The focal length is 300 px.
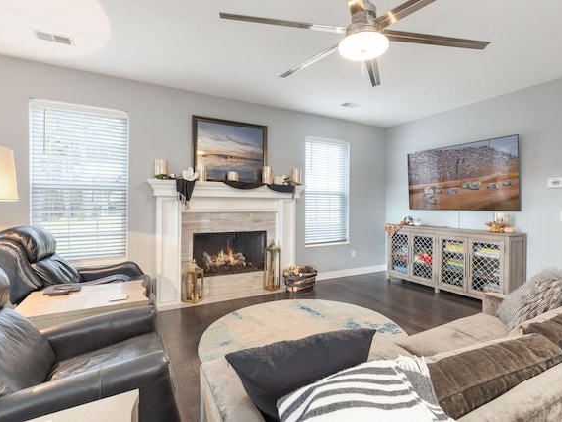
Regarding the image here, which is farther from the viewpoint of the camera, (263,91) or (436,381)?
(263,91)

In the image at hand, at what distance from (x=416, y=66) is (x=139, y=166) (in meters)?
3.41

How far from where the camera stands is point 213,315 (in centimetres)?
337

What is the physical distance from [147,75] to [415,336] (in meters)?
3.78

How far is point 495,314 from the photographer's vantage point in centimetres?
222

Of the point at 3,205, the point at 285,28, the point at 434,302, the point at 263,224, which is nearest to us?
the point at 285,28

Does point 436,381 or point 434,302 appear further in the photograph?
point 434,302

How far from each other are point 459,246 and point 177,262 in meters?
3.81

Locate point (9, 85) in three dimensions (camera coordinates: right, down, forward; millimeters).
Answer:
(-2810, -1299, 3158)

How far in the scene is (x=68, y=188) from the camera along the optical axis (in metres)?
3.44

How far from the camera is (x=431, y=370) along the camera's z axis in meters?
0.88

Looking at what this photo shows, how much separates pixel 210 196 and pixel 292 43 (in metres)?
2.10

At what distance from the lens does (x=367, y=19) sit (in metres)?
1.62

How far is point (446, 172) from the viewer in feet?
14.9

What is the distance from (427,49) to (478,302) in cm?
315

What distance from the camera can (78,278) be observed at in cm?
293

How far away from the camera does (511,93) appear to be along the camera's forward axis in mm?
3838

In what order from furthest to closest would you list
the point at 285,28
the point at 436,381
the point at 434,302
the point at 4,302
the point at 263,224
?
1. the point at 263,224
2. the point at 434,302
3. the point at 285,28
4. the point at 4,302
5. the point at 436,381

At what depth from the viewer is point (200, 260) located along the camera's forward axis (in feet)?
13.7

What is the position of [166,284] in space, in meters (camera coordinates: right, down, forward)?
(-1.42, 0.91, 3.74)

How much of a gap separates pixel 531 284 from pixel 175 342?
2872mm

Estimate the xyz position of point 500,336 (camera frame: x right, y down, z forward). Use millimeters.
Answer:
(1373, 785, 1817)

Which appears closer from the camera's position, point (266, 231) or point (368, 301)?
point (368, 301)
